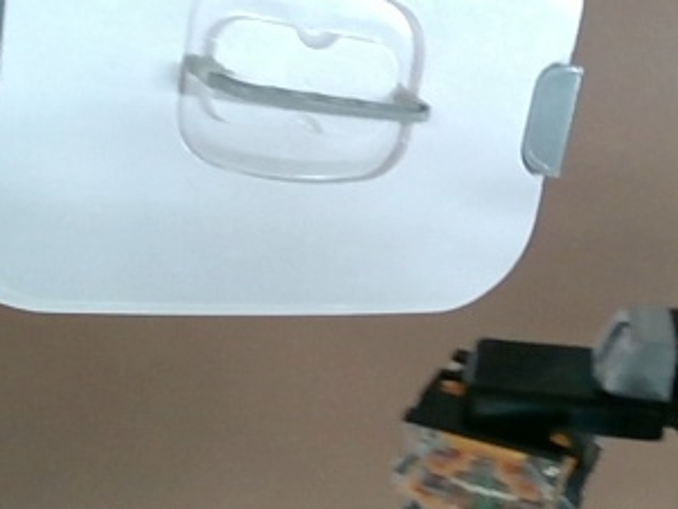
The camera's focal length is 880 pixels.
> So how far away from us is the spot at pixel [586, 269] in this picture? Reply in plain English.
Roughly 75.3 cm from the viewpoint.
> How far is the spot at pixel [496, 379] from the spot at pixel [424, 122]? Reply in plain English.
I'd say 30.2 cm.
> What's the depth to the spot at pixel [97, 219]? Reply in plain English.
Depth: 39.1 cm.
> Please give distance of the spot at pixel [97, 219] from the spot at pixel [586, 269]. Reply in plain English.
Roughly 48.6 cm.
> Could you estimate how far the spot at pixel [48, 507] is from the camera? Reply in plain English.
The depth is 59.1 cm.
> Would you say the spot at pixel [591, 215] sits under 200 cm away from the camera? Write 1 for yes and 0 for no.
1
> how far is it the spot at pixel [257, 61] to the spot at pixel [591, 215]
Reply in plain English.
Around 42.4 cm, point to point.
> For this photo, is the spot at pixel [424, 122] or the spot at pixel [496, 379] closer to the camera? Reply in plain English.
The spot at pixel [496, 379] is closer.
